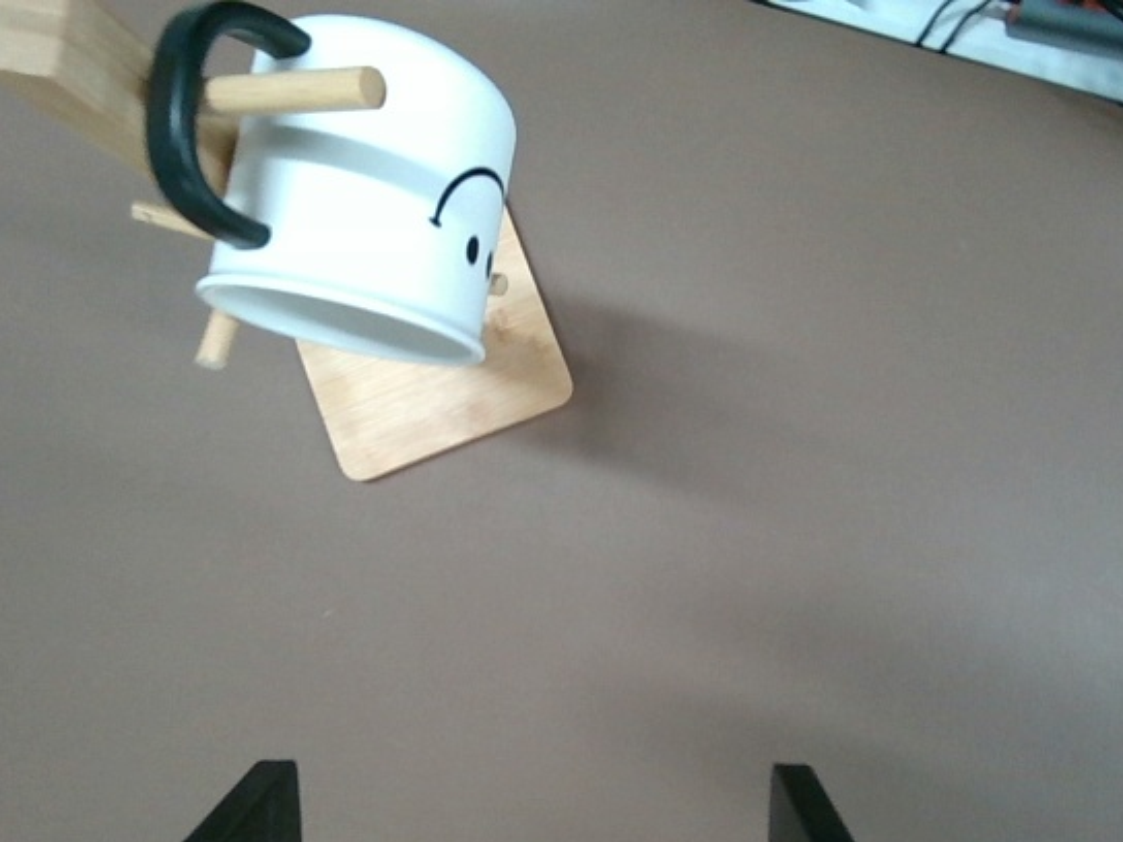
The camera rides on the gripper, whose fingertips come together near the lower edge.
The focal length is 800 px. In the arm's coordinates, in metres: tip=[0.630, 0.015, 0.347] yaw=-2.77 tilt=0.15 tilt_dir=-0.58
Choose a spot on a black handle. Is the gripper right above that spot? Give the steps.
Black handle: at (190, 36)
Going straight down, the gripper lands at: (617, 618)
Gap right in the image: about -0.089 m
Gap up in the image: about 0.185 m
Image right, in the arm's axes = (cos(yaw), sin(yaw)) = (cos(-2.77), sin(-2.77)) = (-0.932, -0.363)
Image up, in the arm's axes = (-sin(yaw), cos(yaw)) = (0.363, -0.932)
Move = gap right * image right + gap up * image up = -0.089 * (-0.932, -0.363) + 0.185 * (0.363, -0.932) = (0.150, -0.140) m
Target = tip + move = (0.630, 0.015) + (0.150, -0.140) = (0.780, -0.125) m
Length of the move = sqrt(0.150^2 + (-0.140)^2) = 0.205 m
Lined up (within 0.02 m)? 0.205 >= 0.02, so no
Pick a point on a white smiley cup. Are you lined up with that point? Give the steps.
White smiley cup: at (356, 221)
Going straight down, the gripper lands at: (617, 618)
Gap right in the image: about -0.058 m
Gap up in the image: about 0.147 m
Image right, in the arm's axes = (cos(yaw), sin(yaw)) = (cos(-2.77), sin(-2.77)) = (-0.932, -0.363)
Image up, in the arm's axes = (-sin(yaw), cos(yaw)) = (0.363, -0.932)
Move = gap right * image right + gap up * image up = -0.058 * (-0.932, -0.363) + 0.147 * (0.363, -0.932) = (0.107, -0.116) m
Target = tip + move = (0.630, 0.015) + (0.107, -0.116) = (0.737, -0.101) m
Length of the move = sqrt(0.107^2 + (-0.116)^2) = 0.158 m
Lined up (within 0.02 m)? 0.158 >= 0.02, so no
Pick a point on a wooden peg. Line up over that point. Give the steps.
Wooden peg: at (217, 339)
Going straight down, the gripper lands at: (617, 618)
Gap right in the image: about -0.133 m
Gap up in the image: about 0.130 m
Image right, in the arm's axes = (cos(yaw), sin(yaw)) = (cos(-2.77), sin(-2.77)) = (-0.932, -0.363)
Image up, in the arm's axes = (-sin(yaw), cos(yaw)) = (0.363, -0.932)
Move = gap right * image right + gap up * image up = -0.133 * (-0.932, -0.363) + 0.130 * (0.363, -0.932) = (0.171, -0.073) m
Target = tip + move = (0.630, 0.015) + (0.171, -0.073) = (0.801, -0.058) m
Length of the move = sqrt(0.171^2 + (-0.073)^2) = 0.186 m
Lined up before moving (within 0.02 m)? 0.186 >= 0.02, so no
